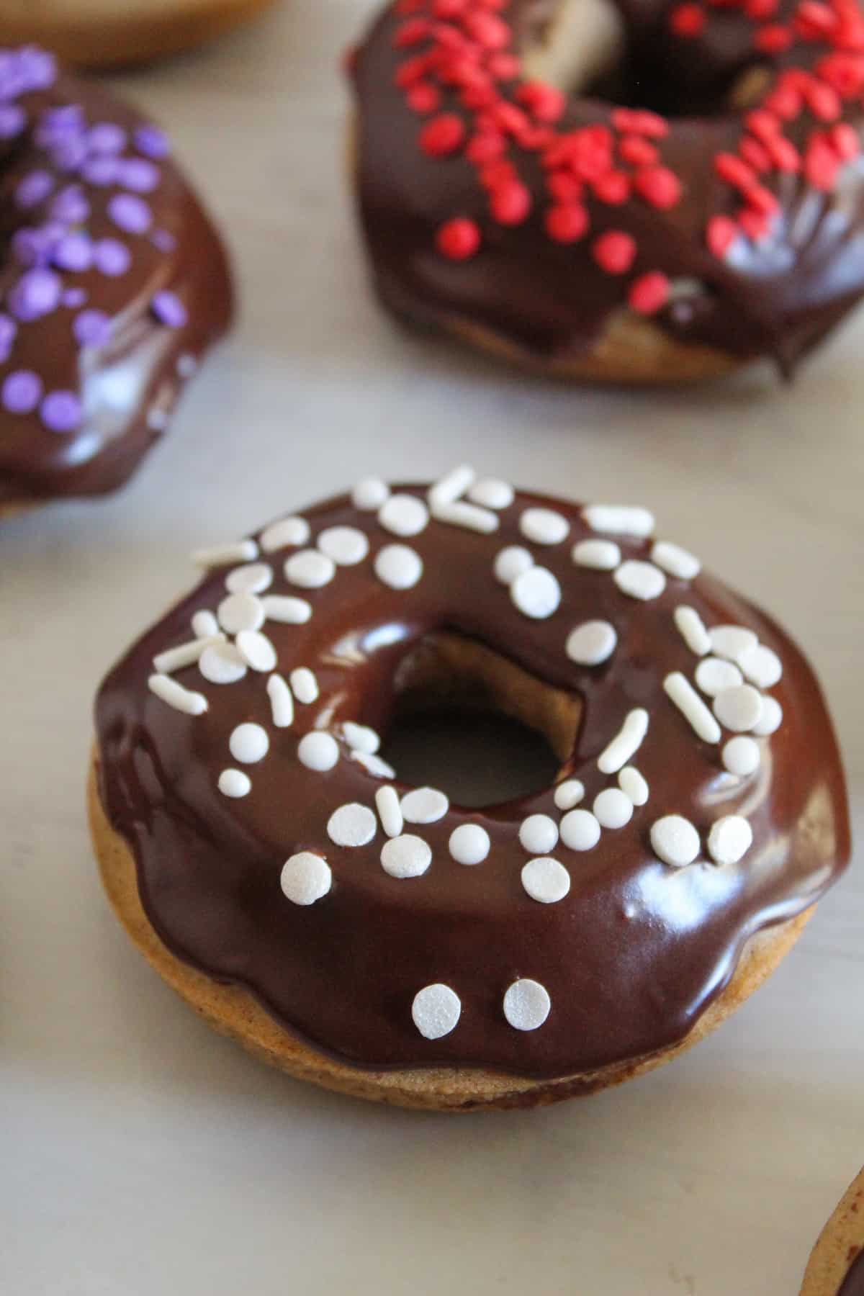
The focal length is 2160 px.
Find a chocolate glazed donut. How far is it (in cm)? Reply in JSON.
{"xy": [423, 873], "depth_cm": 21.8}
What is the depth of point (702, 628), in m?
0.236
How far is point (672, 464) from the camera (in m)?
0.293
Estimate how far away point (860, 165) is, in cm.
28.2
